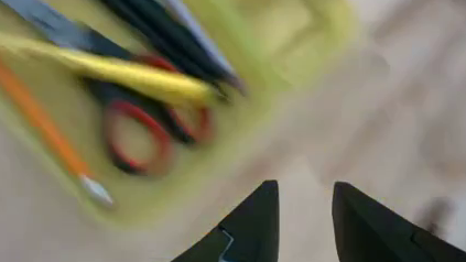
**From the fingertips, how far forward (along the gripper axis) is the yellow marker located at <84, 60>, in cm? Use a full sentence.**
The forward distance from the fingertips along the gripper's pointing direction to the yellow marker located at <84, 60> is 11 cm.

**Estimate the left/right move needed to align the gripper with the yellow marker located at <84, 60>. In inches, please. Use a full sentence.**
The side offset from the fingertips to the yellow marker located at <84, 60> works out to 5 in left.

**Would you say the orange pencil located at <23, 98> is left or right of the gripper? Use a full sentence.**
To center on the orange pencil located at <23, 98>, the arm must translate left.

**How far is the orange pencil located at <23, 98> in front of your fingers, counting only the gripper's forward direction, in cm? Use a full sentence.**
For the fingertips to be even with the orange pencil located at <23, 98>, the arm must advance 9 cm.

